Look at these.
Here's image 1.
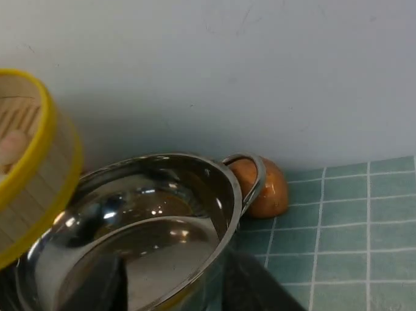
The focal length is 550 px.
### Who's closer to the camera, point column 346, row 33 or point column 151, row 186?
point column 346, row 33

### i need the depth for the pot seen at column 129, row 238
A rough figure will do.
approximately 66 cm

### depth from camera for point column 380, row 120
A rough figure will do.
approximately 63 cm

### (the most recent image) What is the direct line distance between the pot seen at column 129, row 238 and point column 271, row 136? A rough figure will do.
approximately 21 cm

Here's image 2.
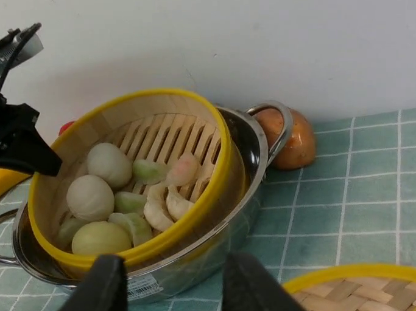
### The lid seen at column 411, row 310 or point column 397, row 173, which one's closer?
the lid seen at column 411, row 310

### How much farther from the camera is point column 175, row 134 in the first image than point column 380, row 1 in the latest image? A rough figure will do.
12 cm

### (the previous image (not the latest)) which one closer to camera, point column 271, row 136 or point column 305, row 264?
point column 305, row 264

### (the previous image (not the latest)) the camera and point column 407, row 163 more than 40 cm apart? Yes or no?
yes

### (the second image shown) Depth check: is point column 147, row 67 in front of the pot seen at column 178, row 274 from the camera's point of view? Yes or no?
no

